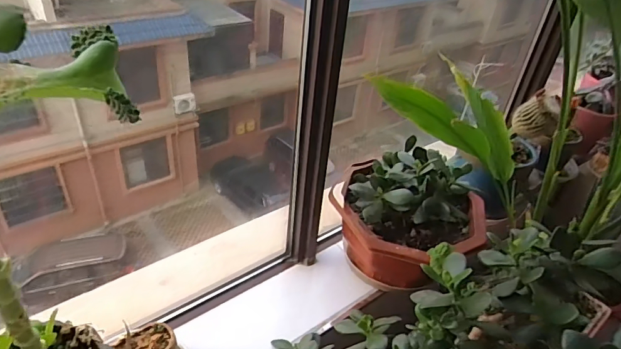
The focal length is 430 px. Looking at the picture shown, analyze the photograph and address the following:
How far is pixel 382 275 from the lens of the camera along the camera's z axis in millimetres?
777

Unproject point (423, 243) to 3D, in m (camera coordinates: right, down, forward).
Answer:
(0.192, 0.117, 0.726)

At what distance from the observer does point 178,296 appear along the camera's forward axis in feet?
2.450

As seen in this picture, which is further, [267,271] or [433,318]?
[267,271]

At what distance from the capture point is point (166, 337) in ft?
2.013

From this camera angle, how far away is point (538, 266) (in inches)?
22.48

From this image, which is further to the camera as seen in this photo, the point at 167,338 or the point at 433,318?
the point at 167,338

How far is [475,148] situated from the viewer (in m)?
0.677

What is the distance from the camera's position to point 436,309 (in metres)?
0.546

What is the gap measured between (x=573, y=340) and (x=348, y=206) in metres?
0.377

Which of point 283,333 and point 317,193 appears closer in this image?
point 317,193

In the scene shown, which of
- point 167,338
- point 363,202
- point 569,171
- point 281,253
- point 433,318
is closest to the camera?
point 433,318

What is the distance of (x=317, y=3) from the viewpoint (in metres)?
0.565

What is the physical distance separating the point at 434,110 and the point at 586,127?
689 millimetres

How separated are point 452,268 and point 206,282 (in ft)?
1.421

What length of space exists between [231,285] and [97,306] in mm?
233

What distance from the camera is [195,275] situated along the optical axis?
80.3 cm

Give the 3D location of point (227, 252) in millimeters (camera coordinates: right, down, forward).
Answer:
(-168, 158, 858)

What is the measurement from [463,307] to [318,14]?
1.404 ft

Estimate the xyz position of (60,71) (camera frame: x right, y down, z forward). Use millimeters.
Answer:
(-174, -71, 298)

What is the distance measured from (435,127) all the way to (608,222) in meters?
0.658

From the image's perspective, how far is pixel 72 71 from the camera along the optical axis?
0.305m

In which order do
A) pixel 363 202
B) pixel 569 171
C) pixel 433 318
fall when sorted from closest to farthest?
pixel 433 318 < pixel 363 202 < pixel 569 171
